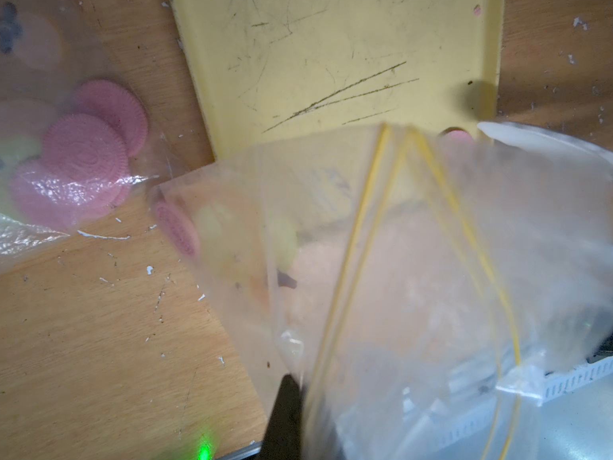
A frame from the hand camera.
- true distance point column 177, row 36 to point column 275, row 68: 6.3 cm
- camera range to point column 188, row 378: 23.9 cm
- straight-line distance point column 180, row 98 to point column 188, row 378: 22.1 cm
